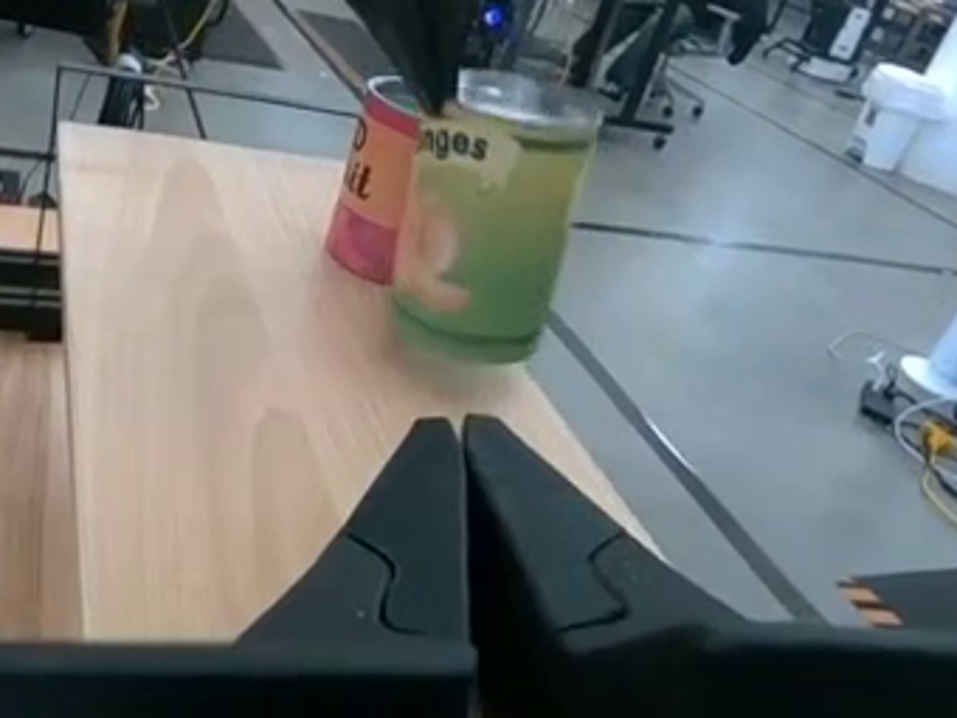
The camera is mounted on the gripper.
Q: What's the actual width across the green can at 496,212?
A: roughly 6.4 centimeters
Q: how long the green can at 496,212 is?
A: roughly 10.5 centimeters
